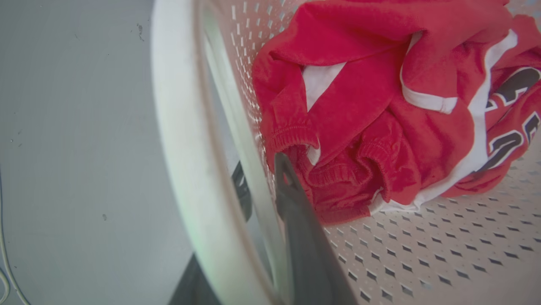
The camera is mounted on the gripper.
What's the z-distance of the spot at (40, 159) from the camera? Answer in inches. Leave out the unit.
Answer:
17.8
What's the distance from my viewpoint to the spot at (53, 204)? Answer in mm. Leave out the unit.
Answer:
450
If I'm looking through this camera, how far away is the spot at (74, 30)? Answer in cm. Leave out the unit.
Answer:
45.7
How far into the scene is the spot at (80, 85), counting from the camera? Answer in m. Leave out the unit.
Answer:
0.456
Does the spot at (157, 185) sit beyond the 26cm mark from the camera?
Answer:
Yes.
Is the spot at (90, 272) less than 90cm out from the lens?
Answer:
Yes.
